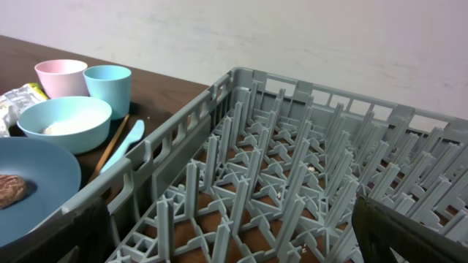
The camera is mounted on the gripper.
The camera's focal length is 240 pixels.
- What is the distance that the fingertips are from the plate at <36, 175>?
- Approx. 318 mm
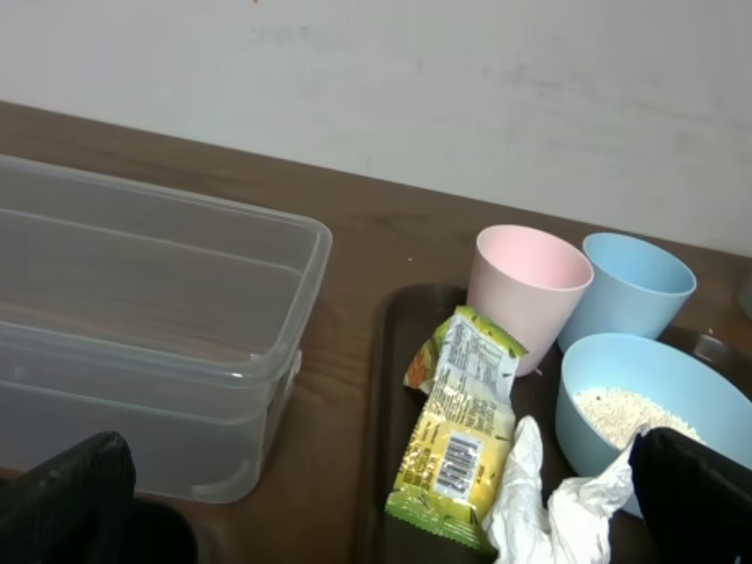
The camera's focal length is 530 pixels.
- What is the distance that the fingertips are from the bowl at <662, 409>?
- Approx. 312 mm
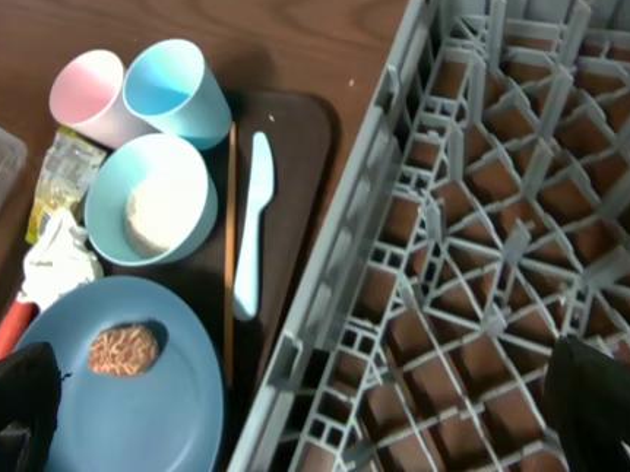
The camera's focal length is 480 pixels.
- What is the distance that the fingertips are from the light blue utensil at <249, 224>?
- Approx. 322 mm
